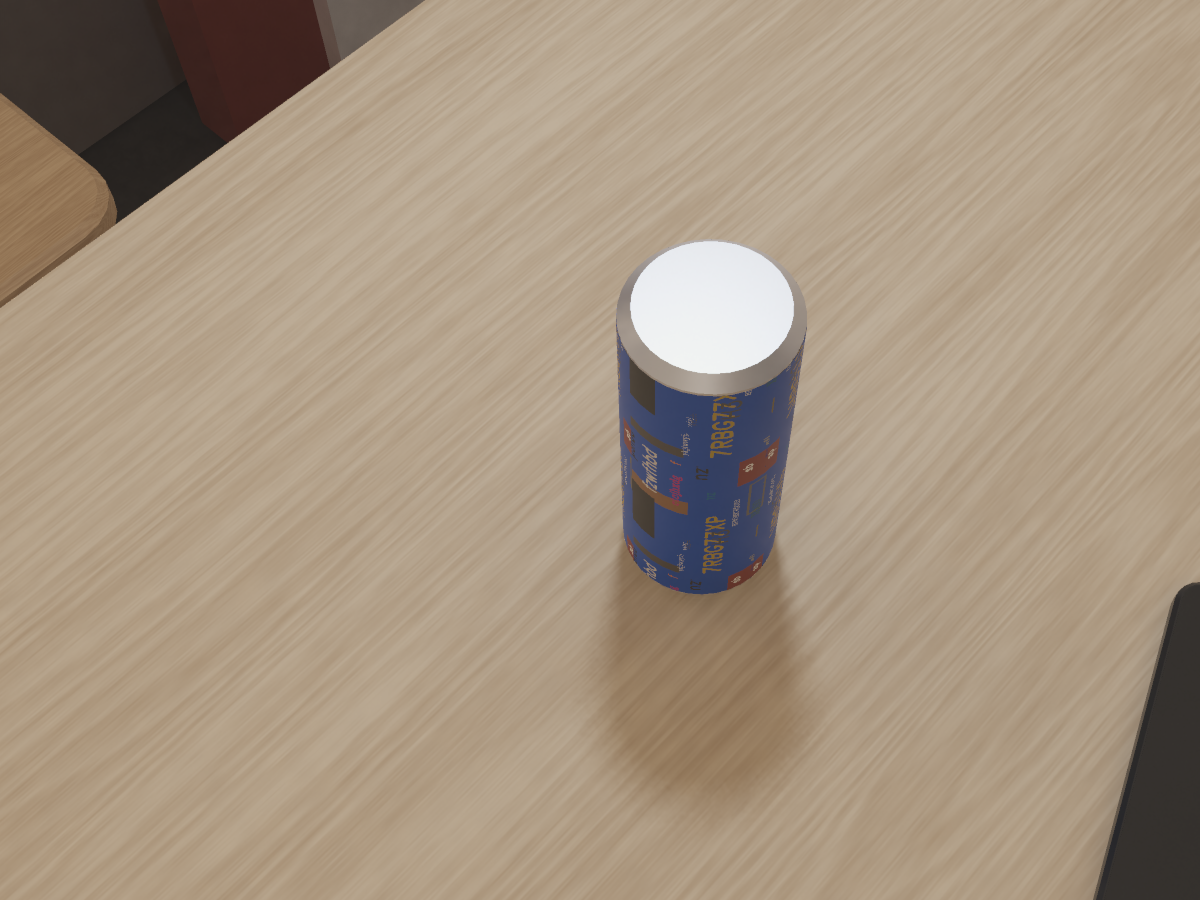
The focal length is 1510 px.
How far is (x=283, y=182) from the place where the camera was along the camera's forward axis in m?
0.619

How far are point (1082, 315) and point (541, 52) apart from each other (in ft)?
0.832

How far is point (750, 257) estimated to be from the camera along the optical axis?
0.424m

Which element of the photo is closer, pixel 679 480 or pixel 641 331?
pixel 641 331

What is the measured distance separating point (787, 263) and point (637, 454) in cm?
16.7

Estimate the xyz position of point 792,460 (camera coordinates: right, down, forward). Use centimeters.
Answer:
(6.9, 0.4, 54.5)

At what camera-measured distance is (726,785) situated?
0.484m

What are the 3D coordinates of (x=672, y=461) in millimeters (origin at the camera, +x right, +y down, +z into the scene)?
(21, 3, 441)

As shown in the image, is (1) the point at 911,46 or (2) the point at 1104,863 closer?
(2) the point at 1104,863

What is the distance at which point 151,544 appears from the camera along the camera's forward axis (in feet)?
1.754

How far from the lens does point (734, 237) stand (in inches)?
23.52

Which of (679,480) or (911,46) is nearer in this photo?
(679,480)

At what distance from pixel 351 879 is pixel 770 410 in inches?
7.80

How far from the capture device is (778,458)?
0.457 m

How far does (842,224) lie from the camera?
599 mm

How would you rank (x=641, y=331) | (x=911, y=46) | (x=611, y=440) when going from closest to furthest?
1. (x=641, y=331)
2. (x=611, y=440)
3. (x=911, y=46)

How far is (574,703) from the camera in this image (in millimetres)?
500

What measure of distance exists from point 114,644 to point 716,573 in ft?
0.678

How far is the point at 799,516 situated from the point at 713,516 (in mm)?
76

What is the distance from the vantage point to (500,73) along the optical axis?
64.7cm

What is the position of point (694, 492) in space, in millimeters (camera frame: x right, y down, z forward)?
(28, 13, 453)

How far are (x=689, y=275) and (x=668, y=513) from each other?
3.29 inches

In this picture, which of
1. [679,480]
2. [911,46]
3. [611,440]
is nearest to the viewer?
[679,480]
